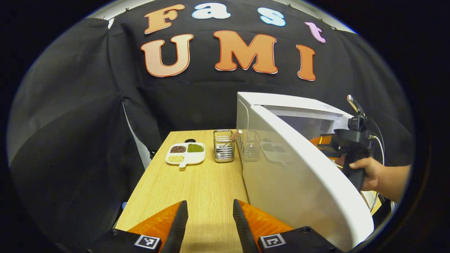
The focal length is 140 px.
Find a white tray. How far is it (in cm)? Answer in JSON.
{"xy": [193, 158], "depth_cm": 51.1}
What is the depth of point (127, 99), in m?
0.73
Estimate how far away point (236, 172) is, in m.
0.45
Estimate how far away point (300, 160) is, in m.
0.12
